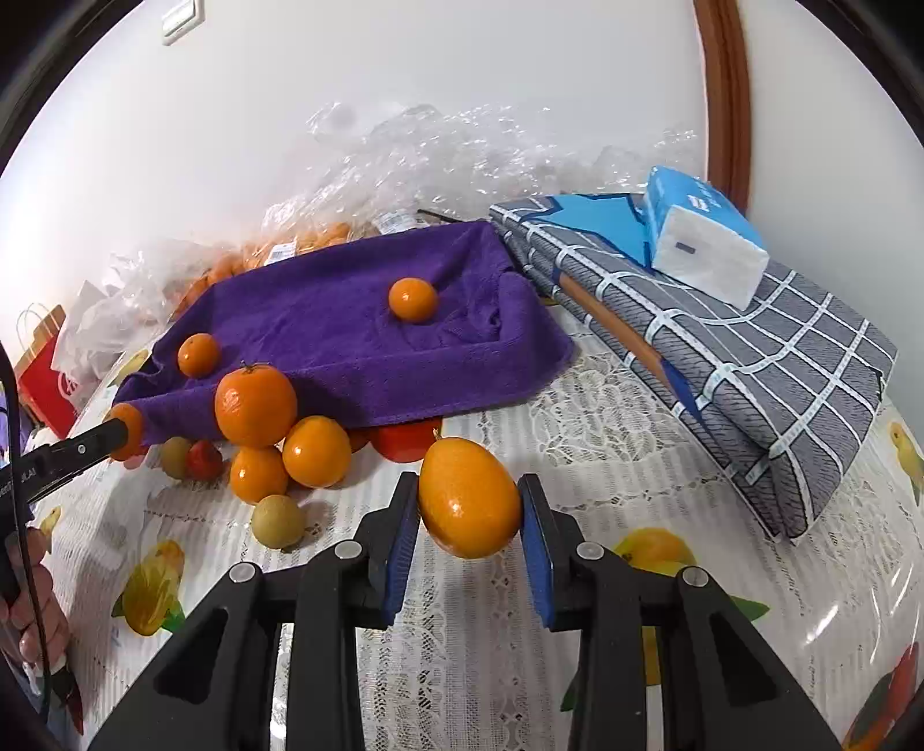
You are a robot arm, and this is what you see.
- Using depth, how far is the towel located at x=358, y=323 from the folded grey checked cloth located at x=752, y=347, in m? Round it.
= 0.27
- Estimate the real-world distance between the small yellowish fruit located at x=278, y=521 and the tissue pack located at x=703, y=235. In m, please. Round it.
= 0.29
- Width of the egg-shaped orange fruit located at x=468, y=498 please. In m, please. Round it.
= 0.03
- Depth check: which is nearer the camera, the small yellowish fruit located at x=278, y=521 or the egg-shaped orange fruit located at x=468, y=498?
= egg-shaped orange fruit
- The towel located at x=358, y=323 and the folded grey checked cloth located at x=752, y=347: which is further from the camera?
= towel
